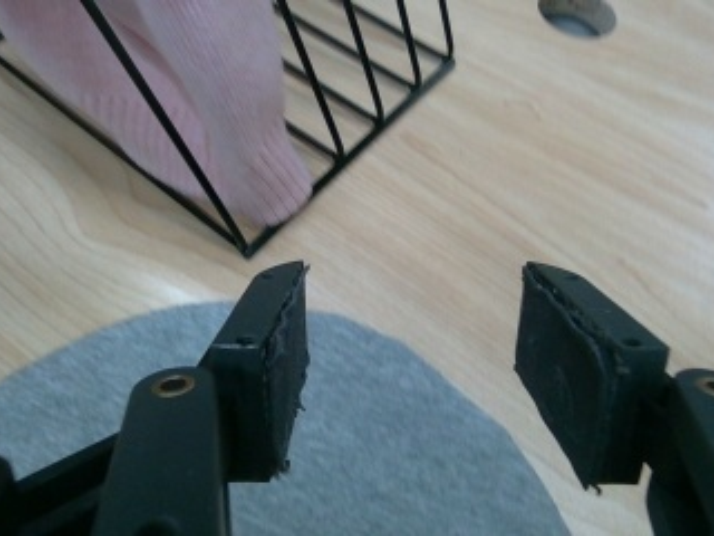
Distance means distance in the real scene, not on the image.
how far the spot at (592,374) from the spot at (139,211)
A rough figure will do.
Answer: 0.19 m
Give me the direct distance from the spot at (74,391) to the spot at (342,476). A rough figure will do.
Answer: 0.10 m
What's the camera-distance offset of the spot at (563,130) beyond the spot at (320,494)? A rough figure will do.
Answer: 0.08 m
